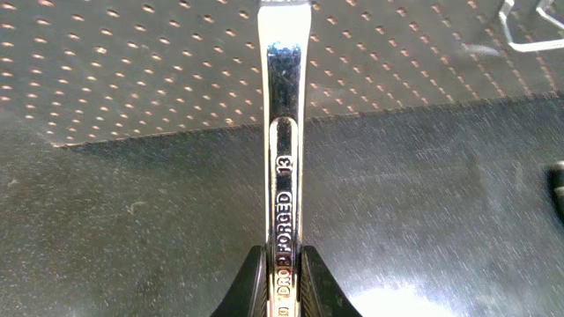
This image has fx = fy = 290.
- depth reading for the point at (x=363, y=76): 264 mm.
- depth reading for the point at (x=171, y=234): 283 mm.
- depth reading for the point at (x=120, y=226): 290 mm.
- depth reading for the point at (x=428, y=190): 277 mm.
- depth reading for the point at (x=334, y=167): 293 mm.
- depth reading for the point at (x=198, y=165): 307 mm.
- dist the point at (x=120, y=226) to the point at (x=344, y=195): 229 mm.
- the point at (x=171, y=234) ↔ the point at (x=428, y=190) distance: 256 mm.
